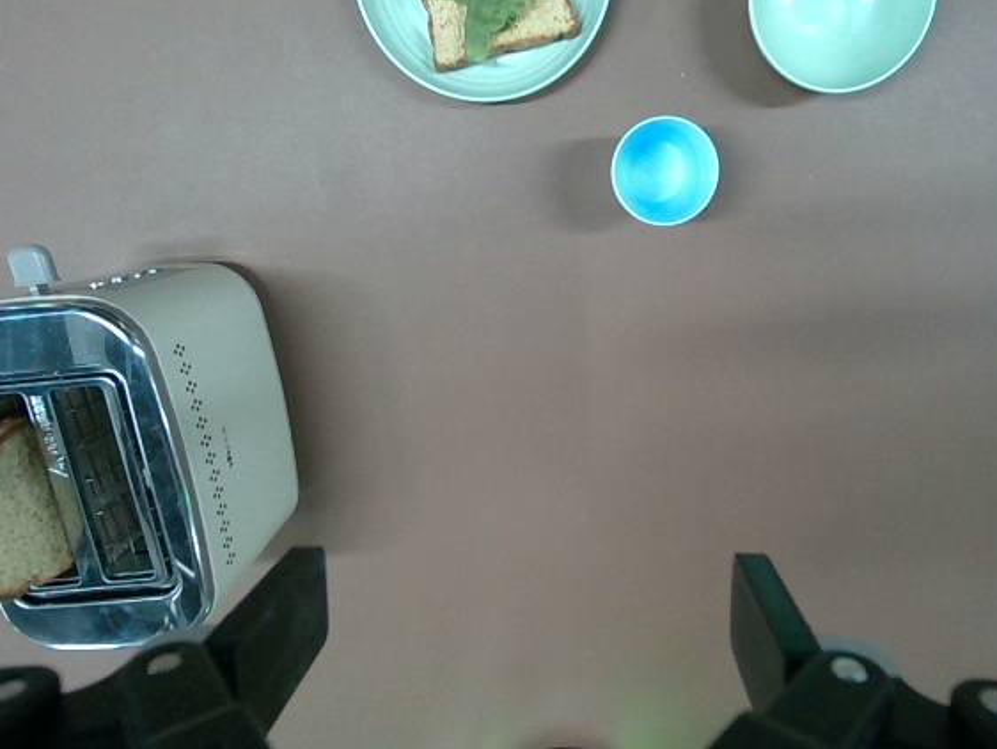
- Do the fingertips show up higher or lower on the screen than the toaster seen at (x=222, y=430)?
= lower
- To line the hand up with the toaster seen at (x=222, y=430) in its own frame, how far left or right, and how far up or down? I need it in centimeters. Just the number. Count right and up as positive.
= [-24.4, -3.9]
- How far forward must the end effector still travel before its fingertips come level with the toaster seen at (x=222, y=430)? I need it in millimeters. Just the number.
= 328
